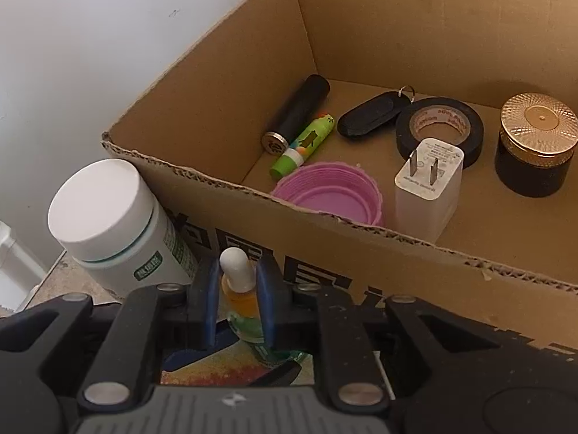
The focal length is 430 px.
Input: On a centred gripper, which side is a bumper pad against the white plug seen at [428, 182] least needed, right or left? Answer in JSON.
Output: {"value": "left"}
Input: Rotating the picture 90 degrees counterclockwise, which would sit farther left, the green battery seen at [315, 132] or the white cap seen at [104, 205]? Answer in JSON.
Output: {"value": "the green battery"}
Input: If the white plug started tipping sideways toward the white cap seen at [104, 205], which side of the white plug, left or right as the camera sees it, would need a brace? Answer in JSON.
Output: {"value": "left"}
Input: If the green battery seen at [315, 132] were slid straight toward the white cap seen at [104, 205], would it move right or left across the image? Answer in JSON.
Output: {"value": "left"}
